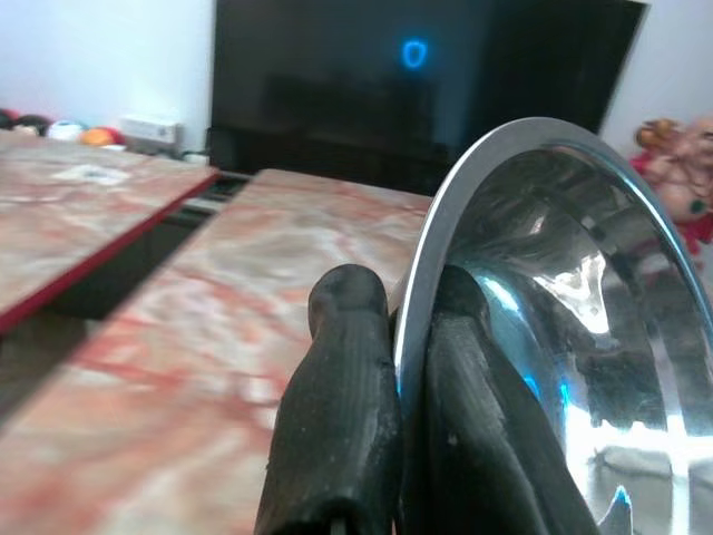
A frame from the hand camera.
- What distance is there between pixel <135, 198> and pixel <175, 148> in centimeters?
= 74.8
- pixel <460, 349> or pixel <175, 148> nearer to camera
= pixel <460, 349>
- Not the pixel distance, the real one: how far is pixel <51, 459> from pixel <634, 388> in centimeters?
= 30.5
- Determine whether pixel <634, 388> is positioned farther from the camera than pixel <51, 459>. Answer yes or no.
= no
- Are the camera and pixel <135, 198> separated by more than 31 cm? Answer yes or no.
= yes
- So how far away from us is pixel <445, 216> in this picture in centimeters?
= 8.5
